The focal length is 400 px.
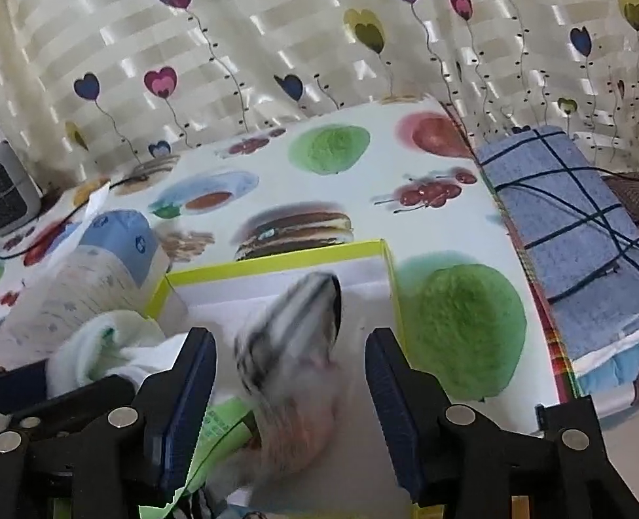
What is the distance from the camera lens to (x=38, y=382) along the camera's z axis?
13.9 cm

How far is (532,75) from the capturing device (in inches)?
21.01

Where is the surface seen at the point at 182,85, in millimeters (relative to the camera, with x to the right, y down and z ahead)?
(-205, -264, 547)

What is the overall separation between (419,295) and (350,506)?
0.13 metres

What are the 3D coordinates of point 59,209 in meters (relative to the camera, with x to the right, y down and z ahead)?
(-0.374, -0.068, 0.492)

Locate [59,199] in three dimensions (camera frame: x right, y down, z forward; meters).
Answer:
(-0.399, -0.089, 0.523)

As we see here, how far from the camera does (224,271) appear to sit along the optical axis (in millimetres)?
255

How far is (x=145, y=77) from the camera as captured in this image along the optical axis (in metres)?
0.52

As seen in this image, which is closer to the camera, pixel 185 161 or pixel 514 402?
pixel 514 402

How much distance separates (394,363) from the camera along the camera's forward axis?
0.10m

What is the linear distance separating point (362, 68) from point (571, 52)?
0.34 meters

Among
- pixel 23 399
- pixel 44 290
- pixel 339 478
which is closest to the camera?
pixel 23 399

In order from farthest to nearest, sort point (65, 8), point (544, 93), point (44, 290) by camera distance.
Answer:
1. point (544, 93)
2. point (65, 8)
3. point (44, 290)

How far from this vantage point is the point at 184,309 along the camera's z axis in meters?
0.27

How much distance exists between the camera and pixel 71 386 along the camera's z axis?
0.14 metres

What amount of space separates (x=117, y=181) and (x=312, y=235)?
33.8 centimetres

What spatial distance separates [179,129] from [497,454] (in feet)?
2.02

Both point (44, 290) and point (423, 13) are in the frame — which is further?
point (423, 13)

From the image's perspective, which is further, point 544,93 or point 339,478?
point 544,93

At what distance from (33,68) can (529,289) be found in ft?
2.40

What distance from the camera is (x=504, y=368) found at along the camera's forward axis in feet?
0.62

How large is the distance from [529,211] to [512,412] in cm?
39.4

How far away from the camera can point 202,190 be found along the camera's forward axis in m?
0.41
